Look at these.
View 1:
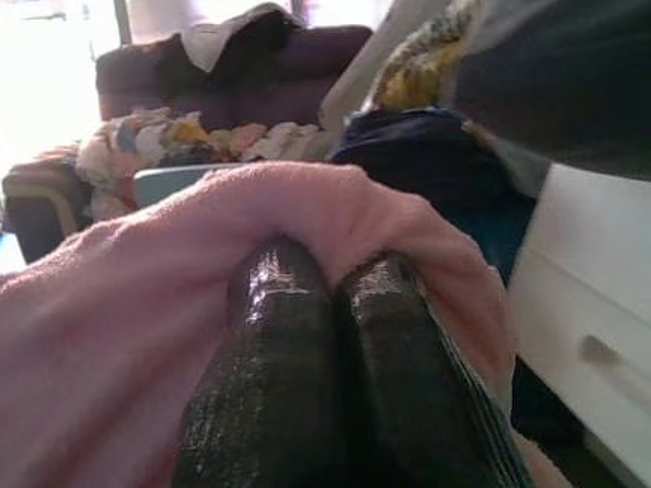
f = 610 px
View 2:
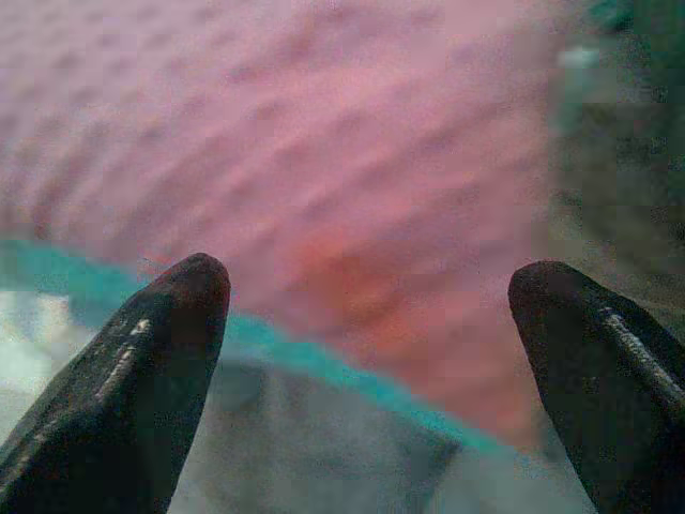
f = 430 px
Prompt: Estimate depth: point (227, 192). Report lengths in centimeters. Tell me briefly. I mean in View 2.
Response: About 14.6 cm from the camera.

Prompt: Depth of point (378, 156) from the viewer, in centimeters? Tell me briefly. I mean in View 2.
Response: Estimated at 13.4 cm.

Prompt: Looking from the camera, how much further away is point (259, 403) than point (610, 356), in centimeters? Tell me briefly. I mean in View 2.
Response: 52.8 cm more distance.

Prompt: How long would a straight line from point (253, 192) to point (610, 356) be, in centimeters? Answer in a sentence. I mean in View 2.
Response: I get 10.9 cm.

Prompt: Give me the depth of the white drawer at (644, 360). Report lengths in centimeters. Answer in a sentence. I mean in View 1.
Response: Its depth is about 44.6 cm.

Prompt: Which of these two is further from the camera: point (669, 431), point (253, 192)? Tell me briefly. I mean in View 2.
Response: Point (253, 192), I'd say.

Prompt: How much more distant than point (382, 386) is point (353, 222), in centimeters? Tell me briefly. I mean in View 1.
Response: Looks like 3.7 cm.

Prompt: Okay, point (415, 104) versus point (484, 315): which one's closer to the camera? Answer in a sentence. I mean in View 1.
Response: Point (484, 315) is in front.

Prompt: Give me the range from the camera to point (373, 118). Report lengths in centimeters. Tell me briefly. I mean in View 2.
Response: 13.4 cm from the camera.

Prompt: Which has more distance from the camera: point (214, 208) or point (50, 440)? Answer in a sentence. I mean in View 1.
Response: The farther one is point (214, 208).

